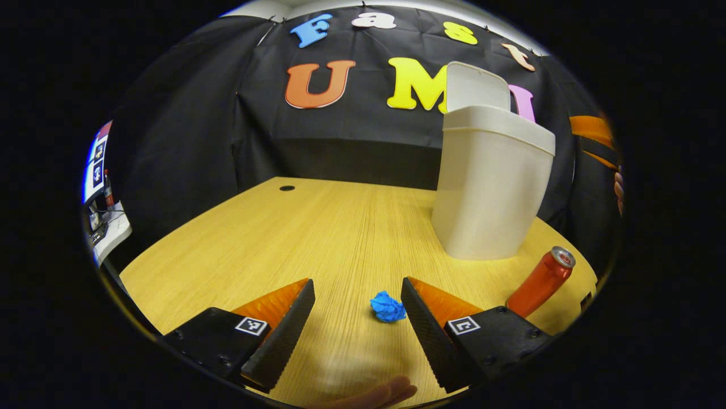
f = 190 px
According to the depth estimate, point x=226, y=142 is 57.1 cm from the camera.
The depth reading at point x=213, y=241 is 26.6 cm.
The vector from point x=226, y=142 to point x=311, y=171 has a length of 42.7 cm.
